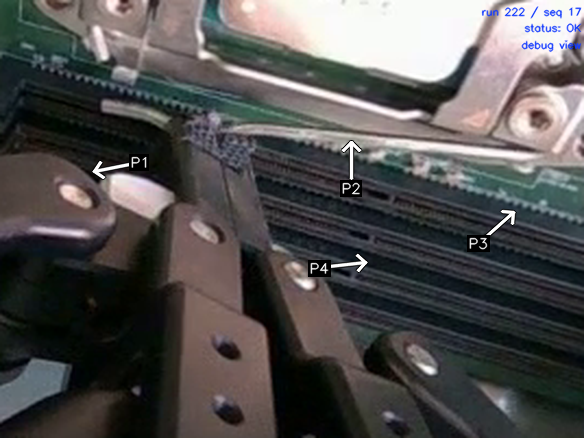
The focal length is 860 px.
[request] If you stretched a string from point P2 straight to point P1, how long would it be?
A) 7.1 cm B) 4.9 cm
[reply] B
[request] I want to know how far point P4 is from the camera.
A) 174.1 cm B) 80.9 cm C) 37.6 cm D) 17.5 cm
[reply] D
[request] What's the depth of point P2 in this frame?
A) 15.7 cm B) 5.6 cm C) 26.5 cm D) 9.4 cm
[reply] A
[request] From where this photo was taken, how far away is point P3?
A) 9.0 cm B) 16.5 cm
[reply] B
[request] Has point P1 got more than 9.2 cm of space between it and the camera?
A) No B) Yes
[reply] B
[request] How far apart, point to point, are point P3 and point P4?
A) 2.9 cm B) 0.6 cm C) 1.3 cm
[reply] A
